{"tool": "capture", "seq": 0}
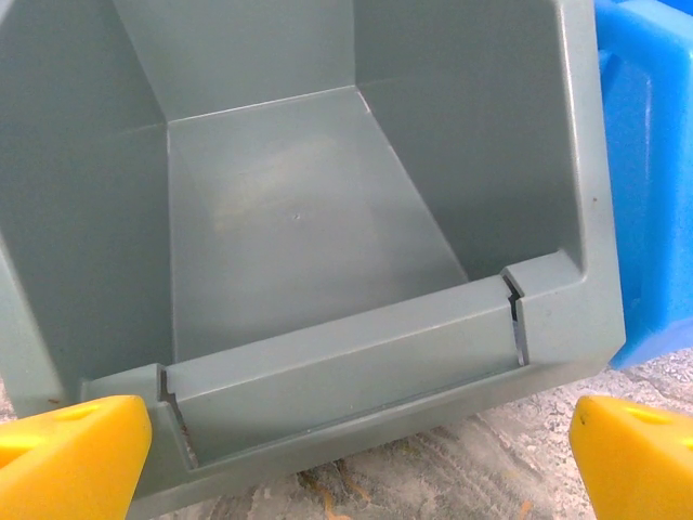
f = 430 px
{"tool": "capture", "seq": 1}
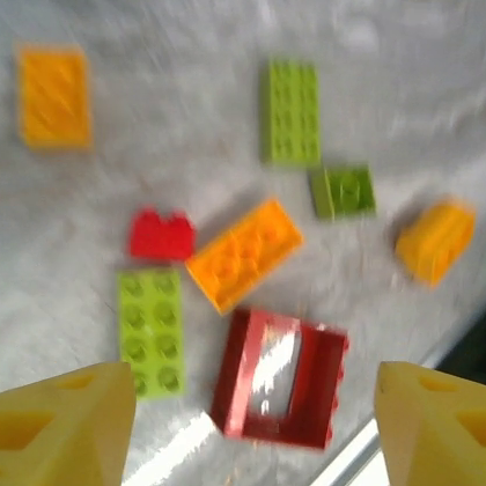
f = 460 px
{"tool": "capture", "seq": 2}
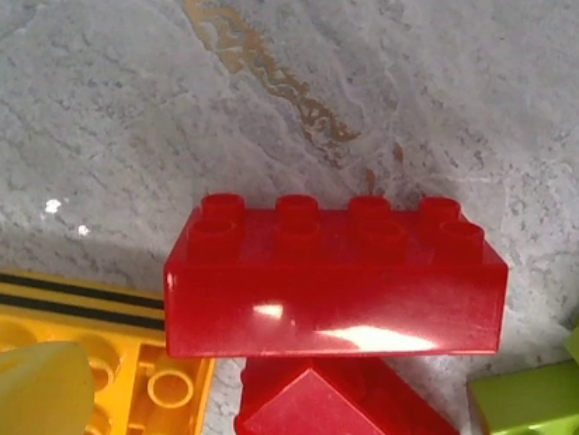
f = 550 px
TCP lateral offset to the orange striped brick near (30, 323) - left: 7 cm
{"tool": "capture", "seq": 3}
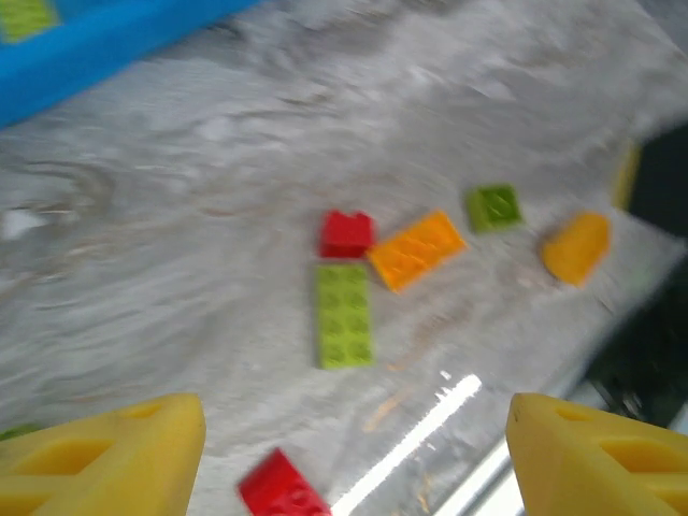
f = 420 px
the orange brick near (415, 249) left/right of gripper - right
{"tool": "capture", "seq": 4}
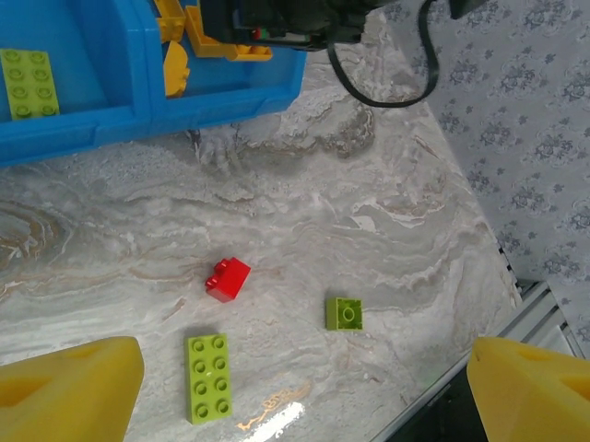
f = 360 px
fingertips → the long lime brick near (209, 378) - 22 cm
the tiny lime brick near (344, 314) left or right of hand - right
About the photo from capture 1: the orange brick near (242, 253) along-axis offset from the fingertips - 15 cm
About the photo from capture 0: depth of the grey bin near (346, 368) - 11 cm
